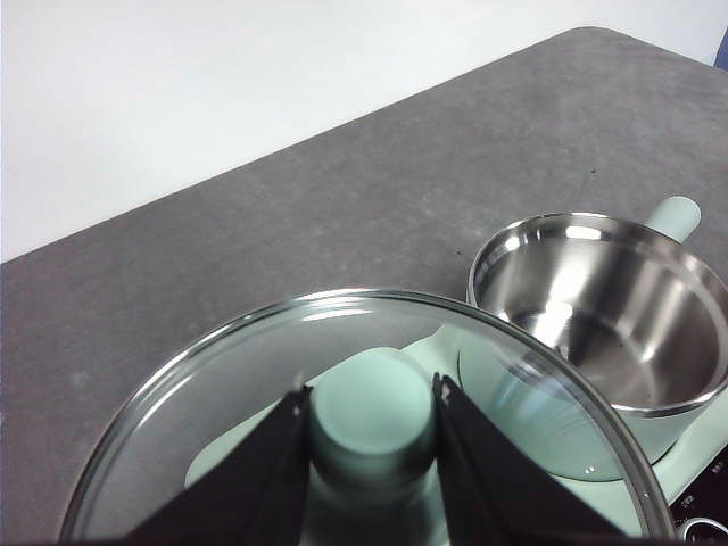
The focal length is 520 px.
distance from camera to the surface at <559, 448>	0.17 meters.
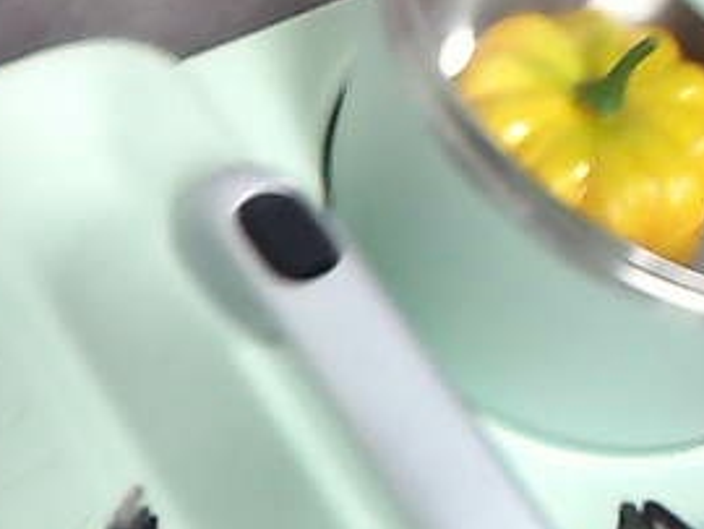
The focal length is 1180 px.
distance from camera to the surface at <230, 212>	0.24 meters.
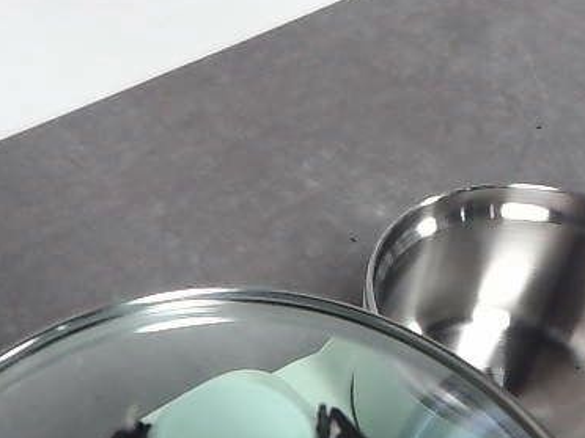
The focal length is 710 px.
distance from camera to the surface at <502, 237>	0.38 meters.
